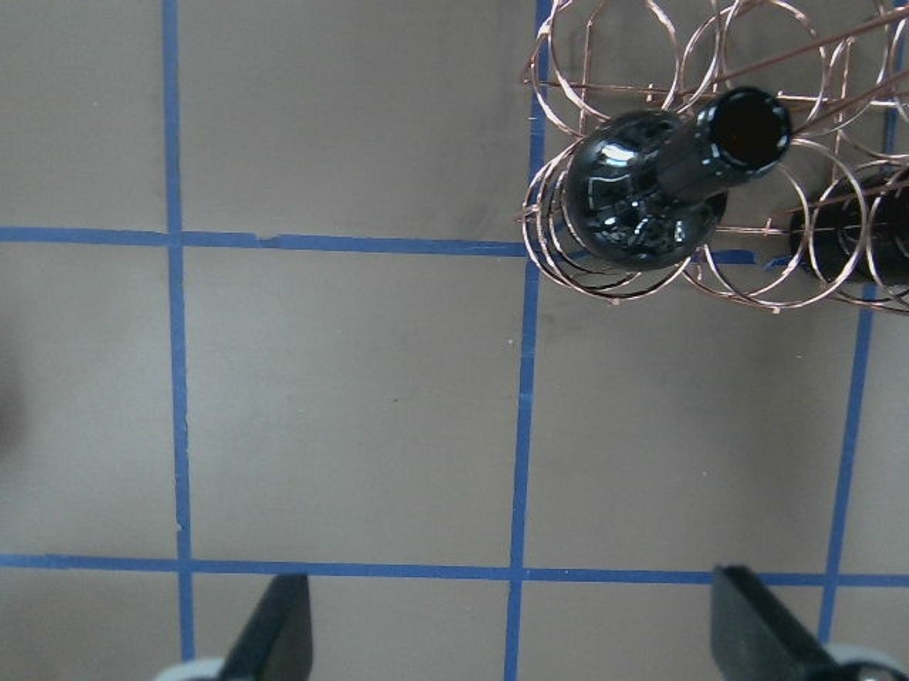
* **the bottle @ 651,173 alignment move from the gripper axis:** right: 6.2 centimeters; up: 11.4 centimeters
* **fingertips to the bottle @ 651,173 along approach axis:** 10.4 centimeters
